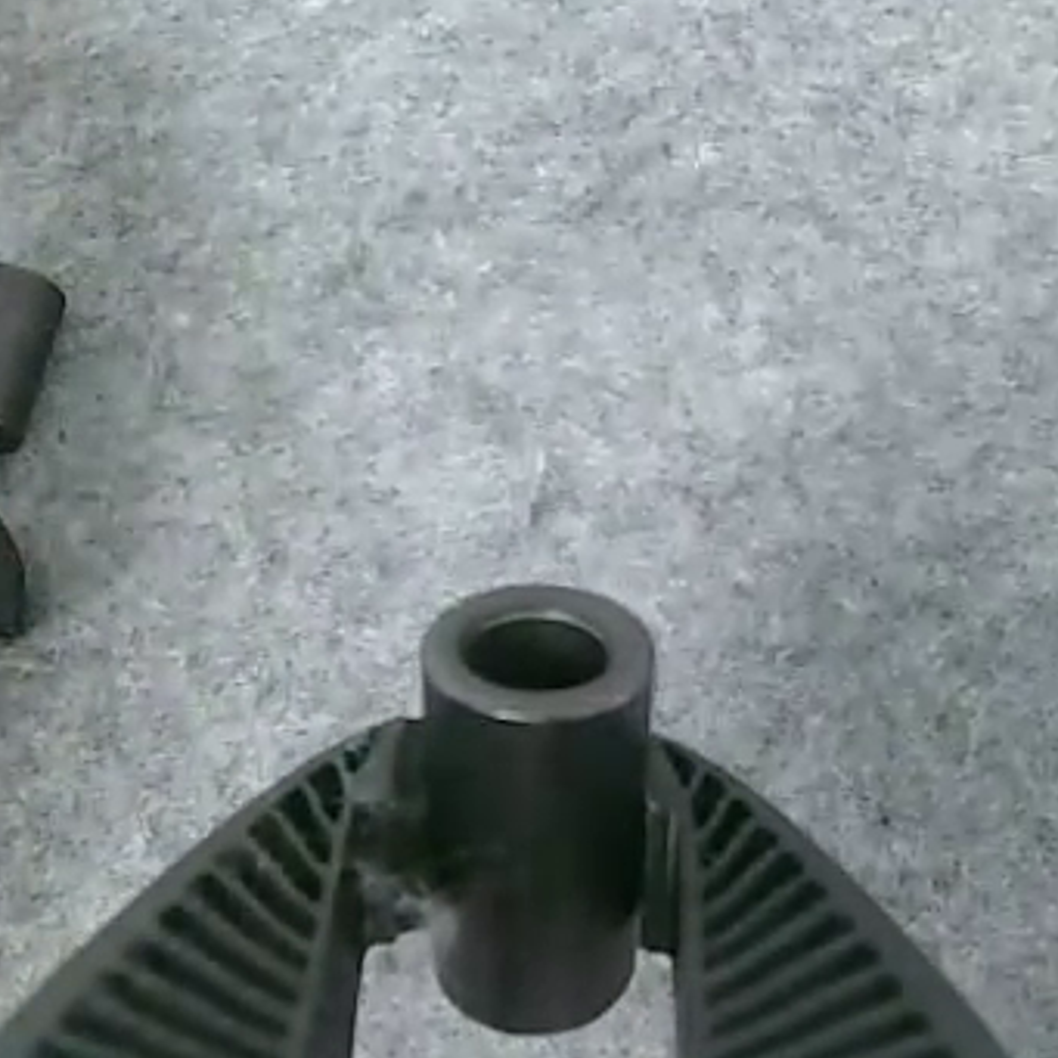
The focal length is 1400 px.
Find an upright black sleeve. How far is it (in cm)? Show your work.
Location: (532, 805)
Edges: (348, 802), (645, 814)
Size in pixels = √((645 − 348)² + (814 − 802)²) = 297 px
True size ≈ 2.4 cm
Distance = focal length × true size ÷ size in pixels = 1400 × 2.4 ÷ 297 = 11.3 cm
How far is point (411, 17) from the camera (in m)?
0.316
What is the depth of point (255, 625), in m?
0.257
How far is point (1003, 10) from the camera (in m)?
0.297
